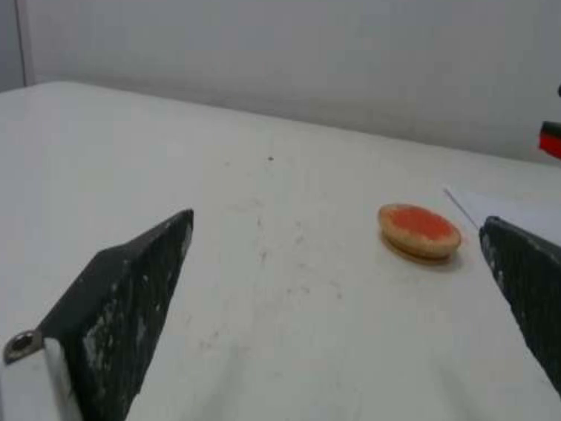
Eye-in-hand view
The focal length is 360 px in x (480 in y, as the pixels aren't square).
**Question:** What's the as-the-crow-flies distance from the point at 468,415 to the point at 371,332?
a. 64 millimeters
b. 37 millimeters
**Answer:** a

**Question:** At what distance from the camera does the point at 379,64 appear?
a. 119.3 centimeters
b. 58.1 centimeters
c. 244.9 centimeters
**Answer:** b

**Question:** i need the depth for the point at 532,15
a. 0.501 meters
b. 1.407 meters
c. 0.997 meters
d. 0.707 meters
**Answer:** a

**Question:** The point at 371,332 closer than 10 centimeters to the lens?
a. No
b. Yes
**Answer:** a

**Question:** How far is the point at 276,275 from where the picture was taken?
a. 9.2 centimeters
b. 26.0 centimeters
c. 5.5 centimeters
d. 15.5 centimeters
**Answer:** b

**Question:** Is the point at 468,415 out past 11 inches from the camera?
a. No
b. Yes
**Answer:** a

